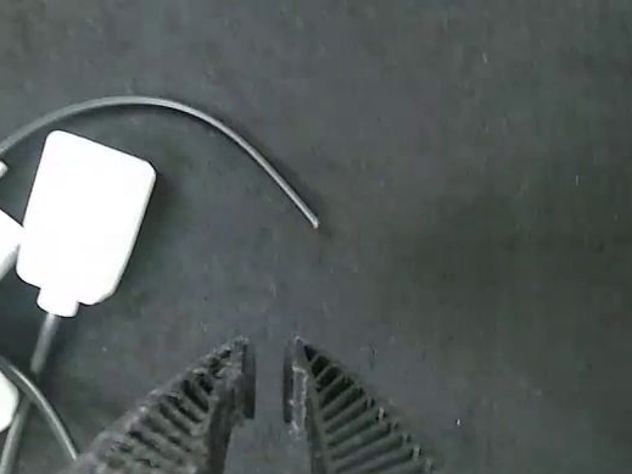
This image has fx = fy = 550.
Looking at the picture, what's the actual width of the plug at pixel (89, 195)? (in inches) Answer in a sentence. Measured across, the plug at pixel (89, 195) comes to 1.3 in.
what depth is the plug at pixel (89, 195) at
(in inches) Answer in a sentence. The estimated depth of the plug at pixel (89, 195) from the camera is 6.7 in.
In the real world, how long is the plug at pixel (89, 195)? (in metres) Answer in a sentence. In real life, the plug at pixel (89, 195) is about 0.056 m long.
